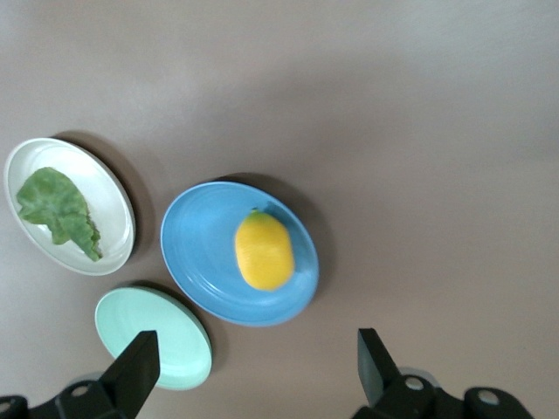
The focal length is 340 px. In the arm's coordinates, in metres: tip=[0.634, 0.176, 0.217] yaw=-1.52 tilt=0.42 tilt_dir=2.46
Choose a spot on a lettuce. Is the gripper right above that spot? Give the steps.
Lettuce: pixel (56, 209)
Spot straight below the gripper: (329, 184)
Gap right in the picture ≈ -0.366 m
Gap up in the picture ≈ -0.062 m
Picture right, in the arm's axes = (cos(yaw), sin(yaw)) = (cos(-1.52), sin(-1.52)) = (0.051, -0.999)
Picture up, in the arm's axes = (-sin(yaw), cos(yaw)) = (0.999, 0.051)
Move = gap right × picture right + gap up × picture up = -0.366 × (0.051, -0.999) + (-0.062) × (0.999, 0.051) = (-0.081, 0.362) m
Goal = tip + move = (0.634, 0.176) + (-0.081, 0.362) = (0.553, 0.538) m
Length of the move = √((-0.081)² + 0.362²) = 0.371 m
Lined up (within 0.02 m)? 0.371 ≥ 0.02, so no
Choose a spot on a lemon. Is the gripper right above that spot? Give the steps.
Lemon: pixel (263, 250)
Spot straight below the gripper: (329, 184)
Gap right in the picture ≈ -0.053 m
Gap up in the picture ≈ -0.051 m
Picture right, in the arm's axes = (cos(yaw), sin(yaw)) = (cos(-1.52), sin(-1.52)) = (0.051, -0.999)
Picture up, in the arm's axes = (-sin(yaw), cos(yaw)) = (0.999, 0.051)
Move = gap right × picture right + gap up × picture up = -0.053 × (0.051, -0.999) + (-0.051) × (0.999, 0.051) = (-0.054, 0.050) m
Goal = tip + move = (0.634, 0.176) + (-0.054, 0.050) = (0.580, 0.226) m
Length of the move = √((-0.054)² + 0.050²) = 0.074 m
Lined up (within 0.02 m)? 0.074 ≥ 0.02, so no
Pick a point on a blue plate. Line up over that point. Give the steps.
Blue plate: pixel (200, 253)
Spot straight below the gripper: (329, 184)
Gap right in the picture ≈ -0.159 m
Gap up in the picture ≈ -0.105 m
Picture right, in the arm's axes = (cos(yaw), sin(yaw)) = (cos(-1.52), sin(-1.52)) = (0.051, -0.999)
Picture up, in the arm's axes = (-sin(yaw), cos(yaw)) = (0.999, 0.051)
Move = gap right × picture right + gap up × picture up = -0.159 × (0.051, -0.999) + (-0.105) × (0.999, 0.051) = (-0.113, 0.153) m
Goal = tip + move = (0.634, 0.176) + (-0.113, 0.153) = (0.521, 0.329) m
Length of the move = √((-0.113)² + 0.153²) = 0.190 m
Already lined up (within 0.02 m)? 0.190 ≥ 0.02, so no
